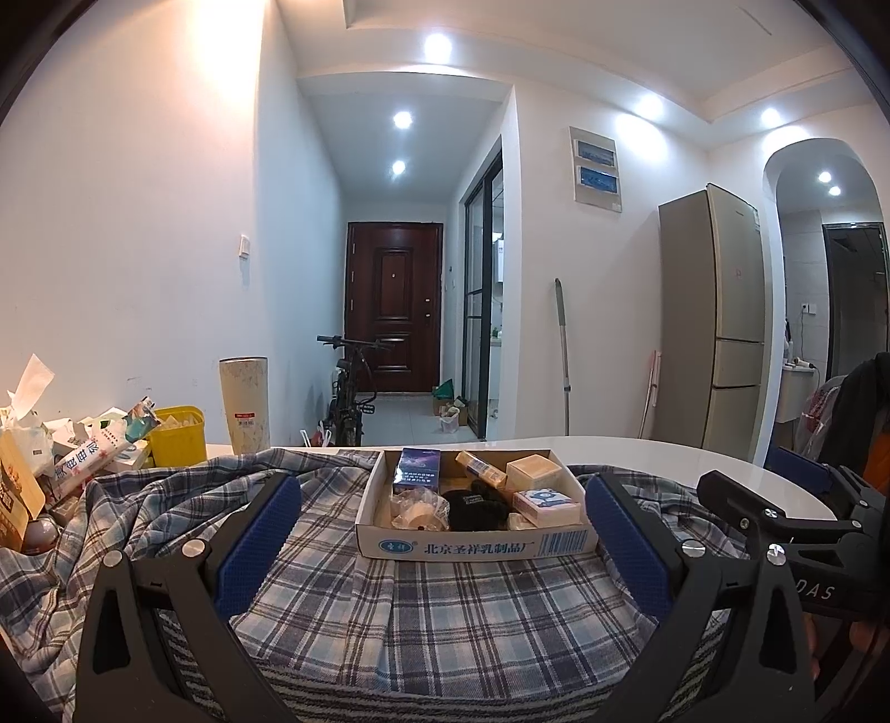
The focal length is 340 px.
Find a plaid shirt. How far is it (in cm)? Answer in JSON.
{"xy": [445, 601], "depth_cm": 23.9}
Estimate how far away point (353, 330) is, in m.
4.135
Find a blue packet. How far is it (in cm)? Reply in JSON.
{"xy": [418, 470], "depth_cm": 39.1}
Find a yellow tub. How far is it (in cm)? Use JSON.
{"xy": [176, 437], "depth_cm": 36.3}
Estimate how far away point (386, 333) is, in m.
4.210
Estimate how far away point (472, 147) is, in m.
2.394
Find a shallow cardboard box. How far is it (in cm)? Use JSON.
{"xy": [473, 543], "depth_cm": 28.4}
